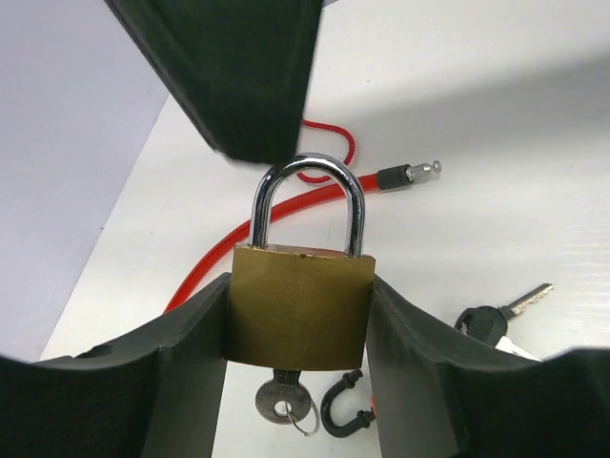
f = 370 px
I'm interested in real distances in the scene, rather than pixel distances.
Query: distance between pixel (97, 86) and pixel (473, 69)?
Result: Approximately 57.6 centimeters.
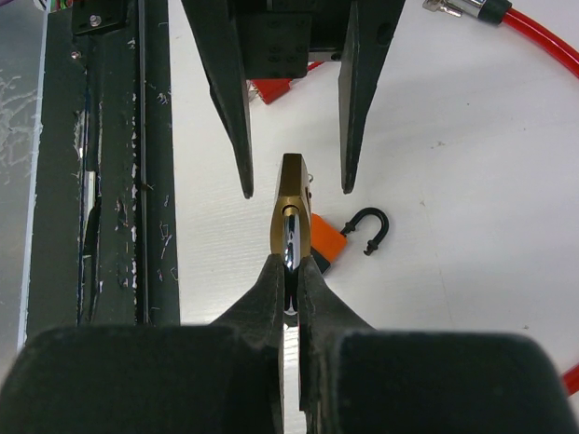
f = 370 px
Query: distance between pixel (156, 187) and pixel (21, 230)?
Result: Approximately 15.2 centimeters.
